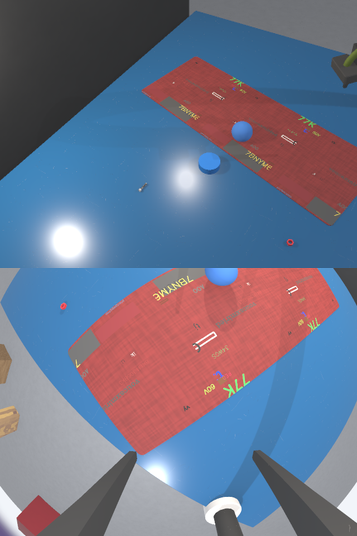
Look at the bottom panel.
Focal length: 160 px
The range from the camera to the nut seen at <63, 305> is 222 mm.
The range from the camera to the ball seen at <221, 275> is 179 mm.
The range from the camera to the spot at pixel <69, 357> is 244 mm.
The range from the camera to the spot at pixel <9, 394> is 1059 mm.
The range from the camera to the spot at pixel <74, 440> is 1146 mm.
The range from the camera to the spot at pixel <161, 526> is 1345 mm.
